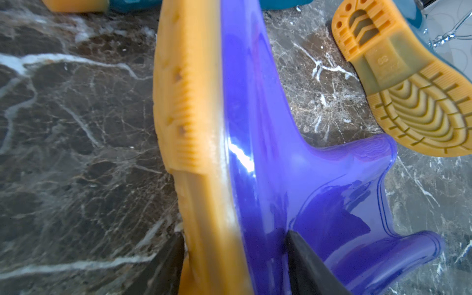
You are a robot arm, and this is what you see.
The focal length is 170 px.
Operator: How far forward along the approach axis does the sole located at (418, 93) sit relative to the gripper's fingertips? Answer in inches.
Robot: 5.8 in.
